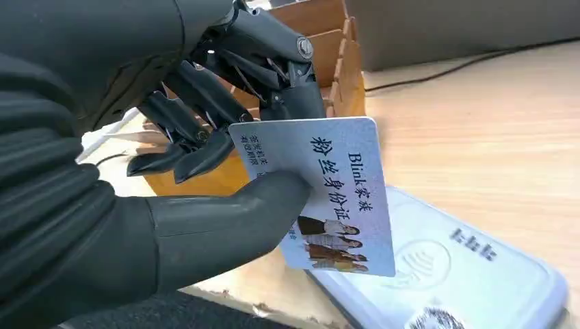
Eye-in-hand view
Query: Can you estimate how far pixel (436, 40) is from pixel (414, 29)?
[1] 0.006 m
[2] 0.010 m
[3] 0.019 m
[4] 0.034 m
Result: [4]
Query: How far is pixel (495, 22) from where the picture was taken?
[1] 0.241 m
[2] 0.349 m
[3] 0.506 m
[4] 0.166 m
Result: [2]
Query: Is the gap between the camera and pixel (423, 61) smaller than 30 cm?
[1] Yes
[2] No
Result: [2]
